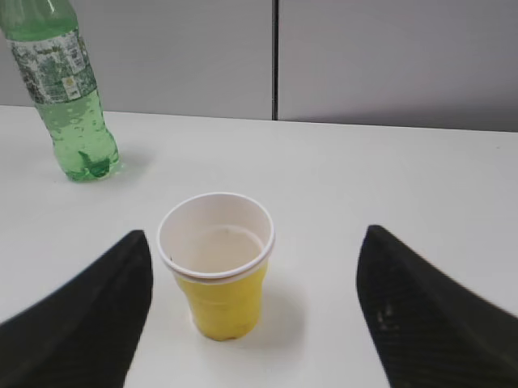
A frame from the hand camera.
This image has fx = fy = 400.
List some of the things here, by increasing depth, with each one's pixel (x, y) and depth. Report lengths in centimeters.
1. yellow and white cup: [217, 246]; 28.1 cm
2. green plastic bottle: [45, 42]; 32.4 cm

